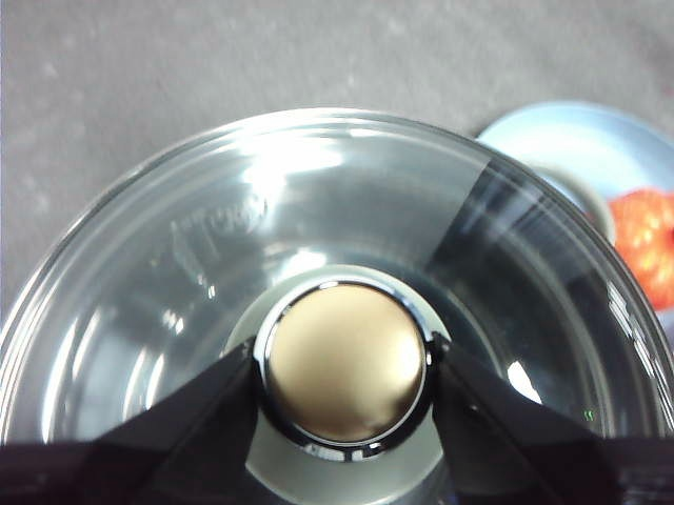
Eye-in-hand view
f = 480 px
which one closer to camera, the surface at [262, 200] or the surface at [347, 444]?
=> surface at [347, 444]
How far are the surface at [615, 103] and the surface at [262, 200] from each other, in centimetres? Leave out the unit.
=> 35.1
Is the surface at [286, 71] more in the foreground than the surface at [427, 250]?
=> Nope
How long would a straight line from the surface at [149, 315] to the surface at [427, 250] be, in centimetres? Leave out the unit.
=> 11.9
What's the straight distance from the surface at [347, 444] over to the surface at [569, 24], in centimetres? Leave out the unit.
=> 46.5
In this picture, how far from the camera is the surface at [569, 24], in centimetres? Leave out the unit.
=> 44.0
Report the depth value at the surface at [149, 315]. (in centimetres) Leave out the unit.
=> 19.6
